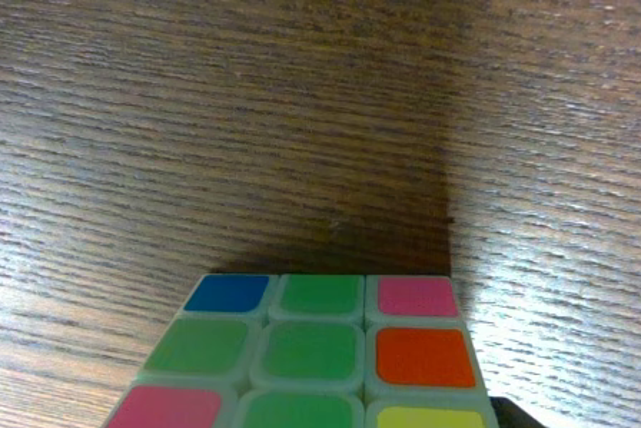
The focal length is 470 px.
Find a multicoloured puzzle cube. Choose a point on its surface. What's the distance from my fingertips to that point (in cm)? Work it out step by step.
Where the fingertips would meet: pixel (309, 426), depth ≈ 9.5 cm
Multicoloured puzzle cube: pixel (304, 408), depth ≈ 6.7 cm
Ahead = object depth − fingertip depth = 6.7 − 9.5 = -2.8 cm
Right of the fingertips ≈ -0.1 cm
Down from the fingertips ≈ -1.3 cm
Total distance = √(ahead² + right² + down²) = √((-2.8)² + (-0.1)² + (-1.3)²) = 3.1 cm
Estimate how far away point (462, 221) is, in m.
0.095
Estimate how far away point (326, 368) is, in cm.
7.5
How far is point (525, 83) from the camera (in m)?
0.082
